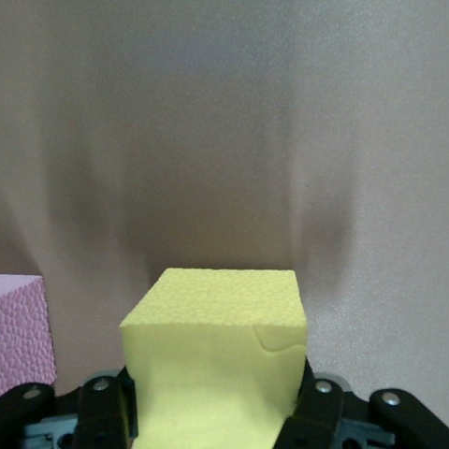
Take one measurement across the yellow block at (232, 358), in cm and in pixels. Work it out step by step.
Physical size ≈ 5.7 cm
Edge pixels: (126, 358), (304, 358)
Size in the image = 304 − 126 = 178 px
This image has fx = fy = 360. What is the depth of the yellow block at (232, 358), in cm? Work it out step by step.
Depth = focal length × physical size ÷ size in the image = 360 × 5.7 ÷ 178 = 11.5 cm
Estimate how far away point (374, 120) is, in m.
0.156
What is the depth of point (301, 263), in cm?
17.1
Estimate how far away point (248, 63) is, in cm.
15.6
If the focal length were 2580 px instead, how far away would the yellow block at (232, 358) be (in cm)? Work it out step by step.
Depth = focal length × physical size ÷ size in the image = 2580 × 5.7 ÷ 178 = 82.6 cm
